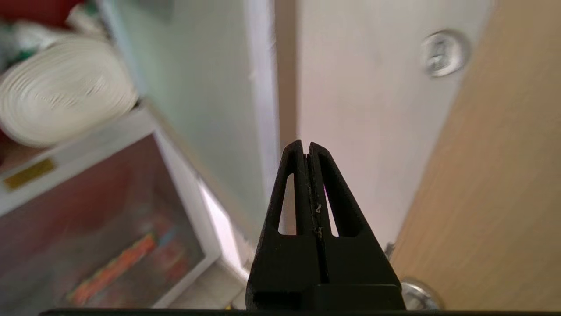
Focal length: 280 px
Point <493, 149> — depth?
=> The depth is 7.2in.
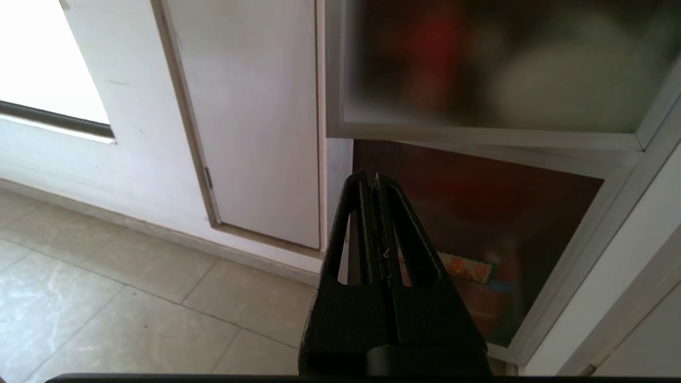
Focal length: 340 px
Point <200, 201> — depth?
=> The depth is 58.6in.
